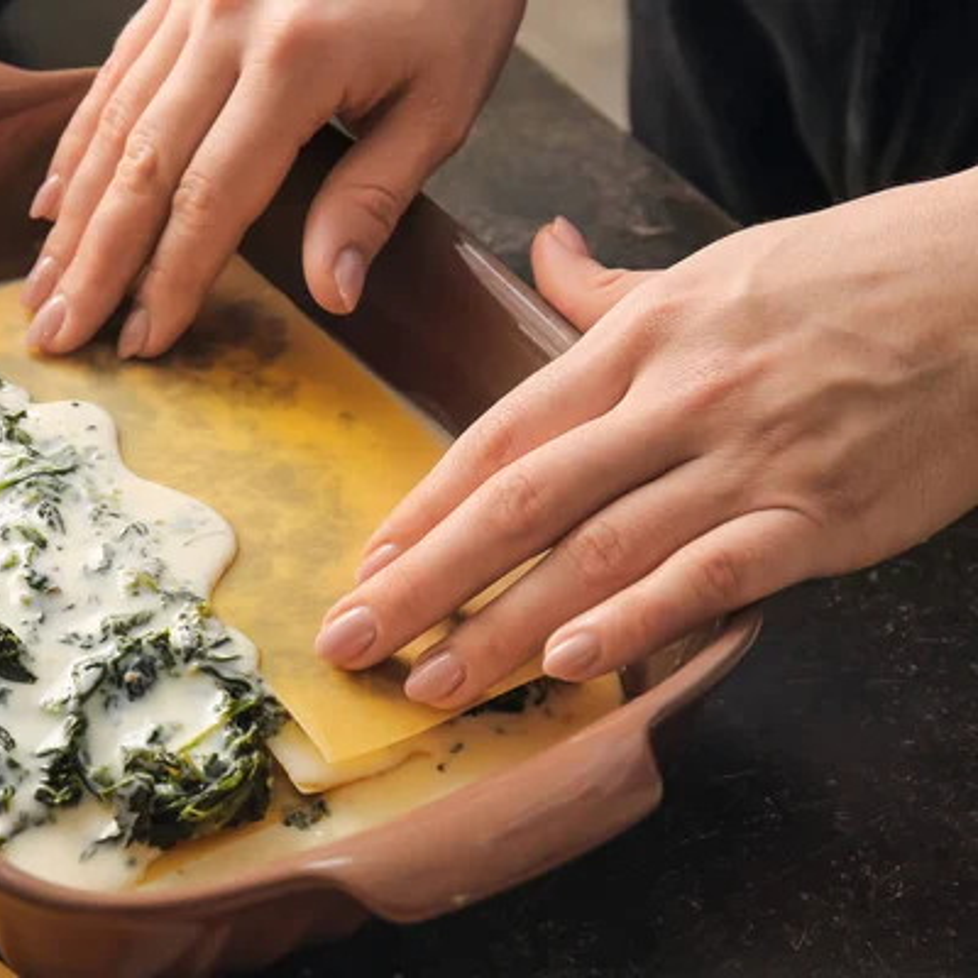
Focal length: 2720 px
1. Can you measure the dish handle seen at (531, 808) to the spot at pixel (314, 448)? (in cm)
21.1 cm
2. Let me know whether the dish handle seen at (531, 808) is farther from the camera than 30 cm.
yes
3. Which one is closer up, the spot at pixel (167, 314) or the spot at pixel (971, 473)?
the spot at pixel (971, 473)
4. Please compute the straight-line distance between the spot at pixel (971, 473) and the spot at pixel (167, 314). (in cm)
24.9 cm
